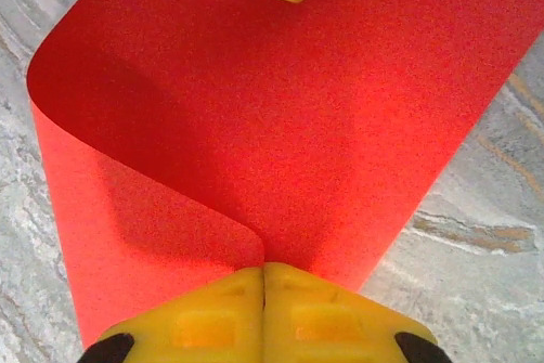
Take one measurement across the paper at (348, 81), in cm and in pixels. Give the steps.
Physical size ≈ 12.1 cm
Endpoints: (39, 145), (530, 45)
Size in pixels = √((530 − 39)² + (145 − 45)²) = 501 px
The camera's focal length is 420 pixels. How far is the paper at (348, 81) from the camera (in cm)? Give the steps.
Depth = focal length × physical size / size in pixels = 420 × 12.1 / 501 = 10.1 cm
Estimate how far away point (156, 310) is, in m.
0.072
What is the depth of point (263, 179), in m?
0.098
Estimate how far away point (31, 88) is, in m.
0.113
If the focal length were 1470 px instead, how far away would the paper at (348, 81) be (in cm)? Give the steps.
Depth = focal length × physical size / size in pixels = 1470 × 12.1 / 501 = 35.5 cm
